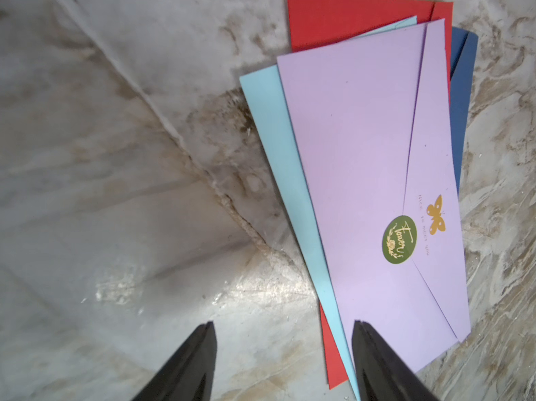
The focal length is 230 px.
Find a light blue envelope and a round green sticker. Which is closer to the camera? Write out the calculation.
Light blue envelope: pixel (273, 116), depth ≈ 11.6 cm
Round green sticker: pixel (399, 240), depth ≈ 16.1 cm
Compare the depths: 11.6 < 16.1
Closer to the camera: light blue envelope
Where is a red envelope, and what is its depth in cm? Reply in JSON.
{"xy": [351, 14], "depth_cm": 12.3}
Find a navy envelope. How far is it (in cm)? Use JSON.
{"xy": [460, 99], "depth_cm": 16.1}
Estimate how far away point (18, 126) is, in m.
0.08
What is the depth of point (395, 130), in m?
0.14
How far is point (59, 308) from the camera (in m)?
0.10
